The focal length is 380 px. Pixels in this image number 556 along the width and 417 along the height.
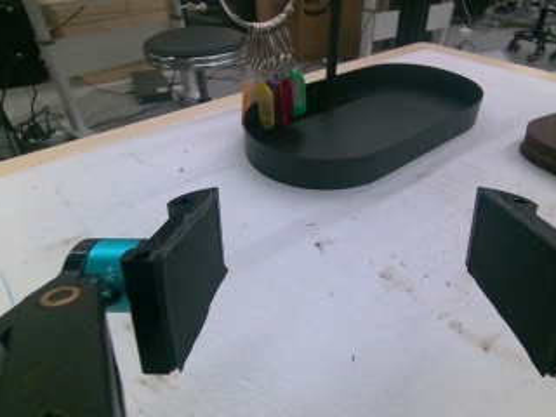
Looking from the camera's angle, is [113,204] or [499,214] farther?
[113,204]

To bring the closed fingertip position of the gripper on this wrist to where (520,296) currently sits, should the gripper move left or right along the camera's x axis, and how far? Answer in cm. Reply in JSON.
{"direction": "right", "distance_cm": 3.4}

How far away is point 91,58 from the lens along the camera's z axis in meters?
1.615

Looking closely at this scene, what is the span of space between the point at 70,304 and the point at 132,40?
187.8 centimetres

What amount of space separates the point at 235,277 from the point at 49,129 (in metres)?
1.844

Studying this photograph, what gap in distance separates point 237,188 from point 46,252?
14.1 centimetres

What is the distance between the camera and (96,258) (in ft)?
0.270

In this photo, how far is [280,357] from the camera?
19.5 centimetres

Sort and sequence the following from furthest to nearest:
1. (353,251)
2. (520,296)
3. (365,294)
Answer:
(353,251), (365,294), (520,296)

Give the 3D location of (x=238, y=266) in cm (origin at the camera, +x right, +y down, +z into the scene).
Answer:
(-2.5, 3.8, 24.7)

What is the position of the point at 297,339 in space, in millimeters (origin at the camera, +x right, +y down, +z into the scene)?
(11, 71, 203)

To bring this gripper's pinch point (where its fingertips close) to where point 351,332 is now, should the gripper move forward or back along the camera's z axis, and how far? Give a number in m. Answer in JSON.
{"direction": "forward", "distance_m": 0.094}

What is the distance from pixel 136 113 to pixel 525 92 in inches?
72.51

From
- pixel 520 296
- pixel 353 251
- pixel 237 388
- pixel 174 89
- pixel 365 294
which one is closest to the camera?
pixel 520 296

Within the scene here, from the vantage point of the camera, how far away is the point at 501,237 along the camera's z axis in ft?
0.290

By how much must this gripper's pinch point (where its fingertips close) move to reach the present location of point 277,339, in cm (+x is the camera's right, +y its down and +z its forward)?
(-2.1, 6.4, 9.2)

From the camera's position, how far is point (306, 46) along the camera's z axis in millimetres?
2537

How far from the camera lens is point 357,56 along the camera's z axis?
2.635 m

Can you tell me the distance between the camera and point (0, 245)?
10.78 inches

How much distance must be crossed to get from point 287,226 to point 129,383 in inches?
5.48

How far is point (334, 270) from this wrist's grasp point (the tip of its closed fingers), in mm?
136

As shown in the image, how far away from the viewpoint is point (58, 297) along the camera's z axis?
0.067 m

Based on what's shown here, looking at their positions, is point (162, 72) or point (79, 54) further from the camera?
point (162, 72)

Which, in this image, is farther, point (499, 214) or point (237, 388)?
point (237, 388)

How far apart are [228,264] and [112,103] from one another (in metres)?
2.103

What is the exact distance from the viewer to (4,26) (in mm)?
2073

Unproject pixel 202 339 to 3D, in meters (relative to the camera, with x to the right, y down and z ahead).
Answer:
(-0.040, 0.070, 0.206)
